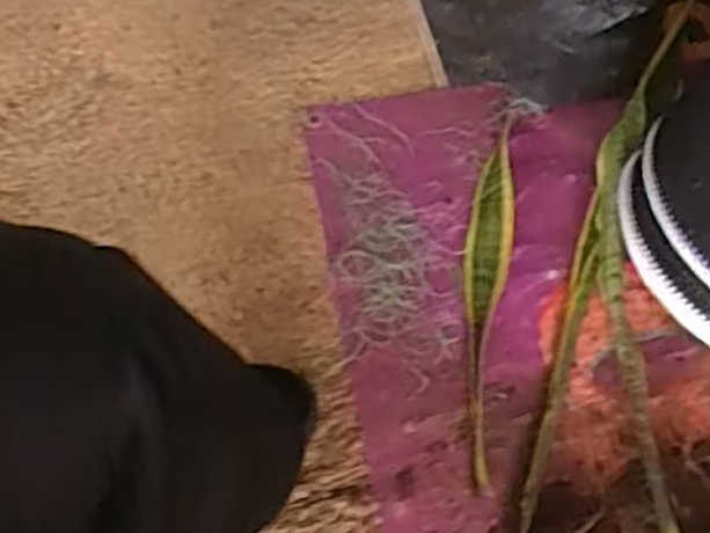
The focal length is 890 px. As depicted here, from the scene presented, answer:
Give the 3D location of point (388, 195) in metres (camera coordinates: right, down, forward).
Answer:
(0.032, -0.067, 0.841)

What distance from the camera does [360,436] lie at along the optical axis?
758 millimetres

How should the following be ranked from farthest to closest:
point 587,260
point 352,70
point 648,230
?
point 352,70 → point 587,260 → point 648,230

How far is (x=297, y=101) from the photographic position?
0.889 meters

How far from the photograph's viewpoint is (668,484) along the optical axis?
73.3 cm

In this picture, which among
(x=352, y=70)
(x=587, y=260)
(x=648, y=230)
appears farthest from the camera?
(x=352, y=70)

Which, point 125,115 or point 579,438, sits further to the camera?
point 125,115

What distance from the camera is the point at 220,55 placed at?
910 millimetres

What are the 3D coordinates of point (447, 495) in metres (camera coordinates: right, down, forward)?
(0.077, 0.190, 0.738)

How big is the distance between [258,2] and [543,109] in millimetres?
316

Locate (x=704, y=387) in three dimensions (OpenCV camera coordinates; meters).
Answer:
(0.311, 0.108, 0.782)

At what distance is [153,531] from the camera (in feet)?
2.132

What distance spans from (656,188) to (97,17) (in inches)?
22.66

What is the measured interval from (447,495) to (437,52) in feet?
1.459

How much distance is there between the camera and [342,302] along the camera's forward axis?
80.2 centimetres

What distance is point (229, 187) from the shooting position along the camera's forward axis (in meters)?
0.850

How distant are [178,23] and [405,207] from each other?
0.310 metres

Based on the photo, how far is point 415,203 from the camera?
2.746 ft

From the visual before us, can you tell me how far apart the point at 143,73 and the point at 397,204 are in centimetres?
29.1

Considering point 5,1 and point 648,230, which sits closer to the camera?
point 648,230

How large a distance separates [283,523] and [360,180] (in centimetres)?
31.9

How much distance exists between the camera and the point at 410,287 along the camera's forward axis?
0.811m

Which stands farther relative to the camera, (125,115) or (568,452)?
(125,115)
